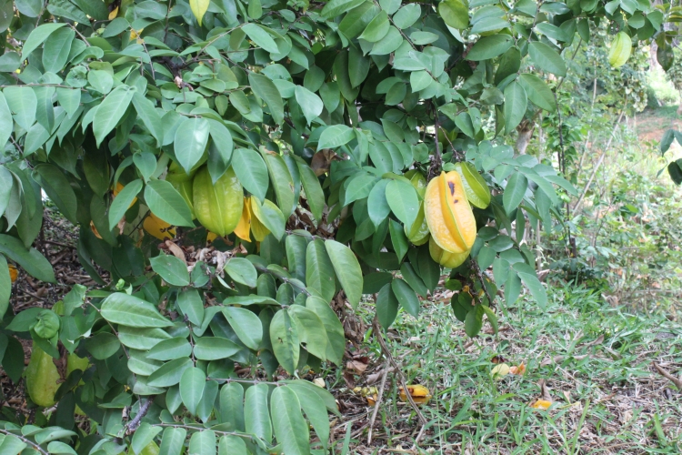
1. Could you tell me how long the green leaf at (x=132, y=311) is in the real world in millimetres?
Roughly 77 millimetres.
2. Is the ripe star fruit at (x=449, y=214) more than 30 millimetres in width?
yes
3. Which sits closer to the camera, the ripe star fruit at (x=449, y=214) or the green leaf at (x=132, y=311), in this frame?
That would be the green leaf.
